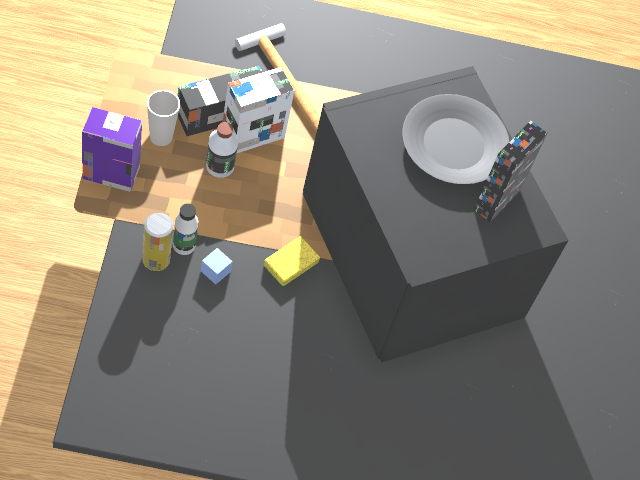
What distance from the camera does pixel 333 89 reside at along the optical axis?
2.977 m

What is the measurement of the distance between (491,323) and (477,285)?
0.213 meters

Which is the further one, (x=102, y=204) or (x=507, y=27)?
(x=507, y=27)

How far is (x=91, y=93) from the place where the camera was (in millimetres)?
3769

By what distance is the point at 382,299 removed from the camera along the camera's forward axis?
2553 millimetres

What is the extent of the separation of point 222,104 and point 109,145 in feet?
0.898

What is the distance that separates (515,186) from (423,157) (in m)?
0.178

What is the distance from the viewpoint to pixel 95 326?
103.09 inches

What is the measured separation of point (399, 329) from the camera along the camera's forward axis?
8.376 feet

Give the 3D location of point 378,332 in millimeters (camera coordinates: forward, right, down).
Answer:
(2621, 109, 172)

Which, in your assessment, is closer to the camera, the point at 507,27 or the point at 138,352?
the point at 138,352

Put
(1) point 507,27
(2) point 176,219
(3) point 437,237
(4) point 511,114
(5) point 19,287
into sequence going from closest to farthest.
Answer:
(3) point 437,237, (2) point 176,219, (4) point 511,114, (5) point 19,287, (1) point 507,27

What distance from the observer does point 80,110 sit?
3736mm

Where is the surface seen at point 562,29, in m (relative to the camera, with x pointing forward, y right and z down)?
(4.116, 0.708, -0.615)

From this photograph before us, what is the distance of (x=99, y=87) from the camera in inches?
148.91

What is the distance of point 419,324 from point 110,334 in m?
0.572

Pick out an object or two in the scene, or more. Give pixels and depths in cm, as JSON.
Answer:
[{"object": "box", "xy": [259, 108], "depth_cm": 275.3}, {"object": "plate", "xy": [454, 138], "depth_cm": 258.0}]

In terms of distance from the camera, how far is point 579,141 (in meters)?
2.998
